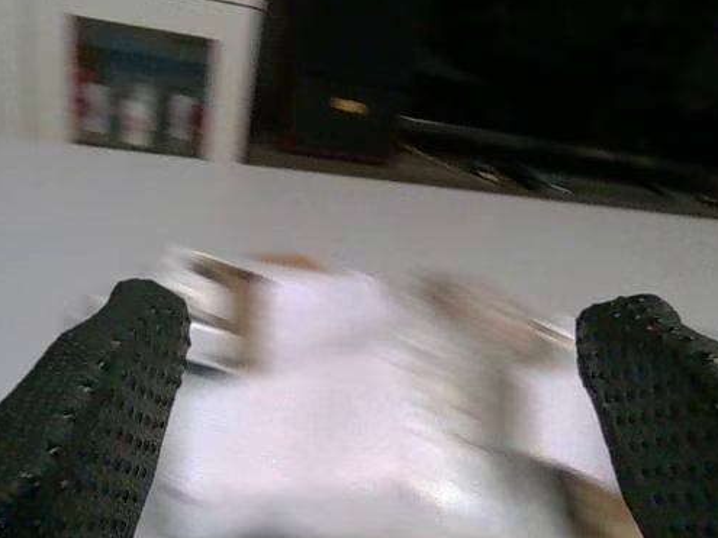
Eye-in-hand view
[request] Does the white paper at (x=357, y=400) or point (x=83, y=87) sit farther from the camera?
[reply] Point (x=83, y=87) lies farther out.
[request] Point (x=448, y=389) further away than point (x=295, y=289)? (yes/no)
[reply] no
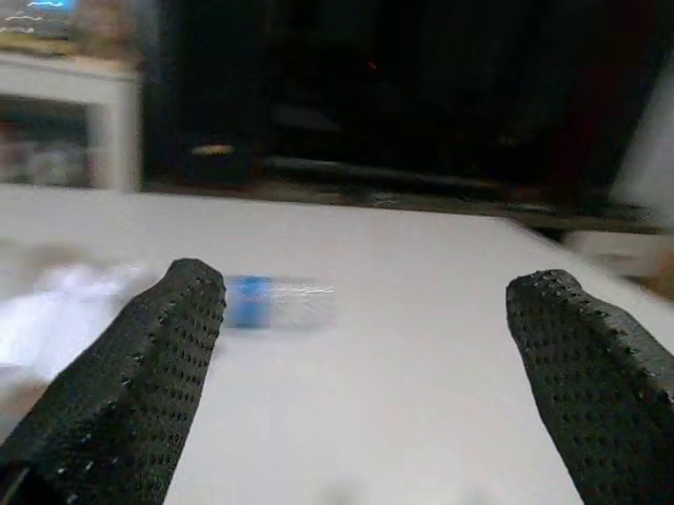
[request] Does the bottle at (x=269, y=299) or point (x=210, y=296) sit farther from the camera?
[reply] The bottle at (x=269, y=299) lies farther out.
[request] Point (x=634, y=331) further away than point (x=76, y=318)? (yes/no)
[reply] no
